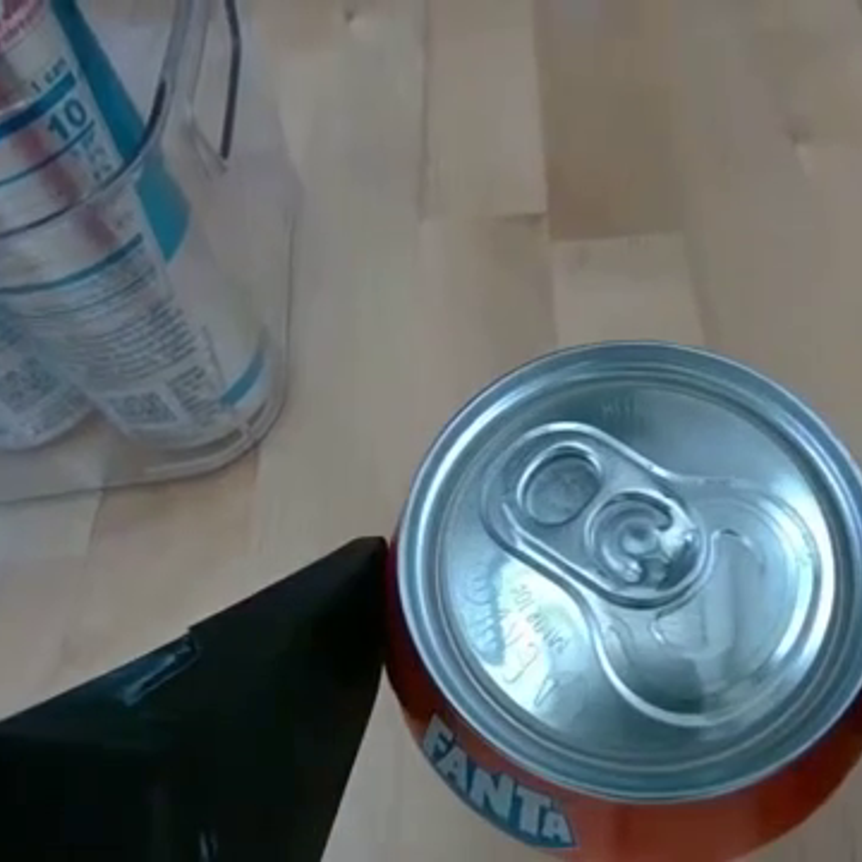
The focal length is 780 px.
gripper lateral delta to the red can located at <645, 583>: 0.3 cm right
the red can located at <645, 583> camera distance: 8.8 cm
